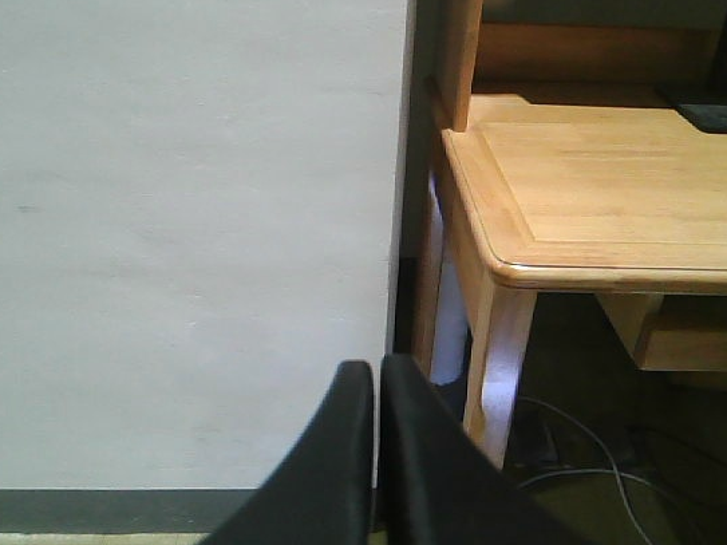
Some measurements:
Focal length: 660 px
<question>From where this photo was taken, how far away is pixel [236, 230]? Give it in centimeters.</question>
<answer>approx. 83.7 cm</answer>
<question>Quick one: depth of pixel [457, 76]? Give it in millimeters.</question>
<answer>approx. 753 mm</answer>
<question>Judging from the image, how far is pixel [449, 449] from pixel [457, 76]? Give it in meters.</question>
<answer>approx. 0.717 m</answer>
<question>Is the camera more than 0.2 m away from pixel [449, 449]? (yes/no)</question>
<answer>no</answer>
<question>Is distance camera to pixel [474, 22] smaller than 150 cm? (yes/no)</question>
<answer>yes</answer>
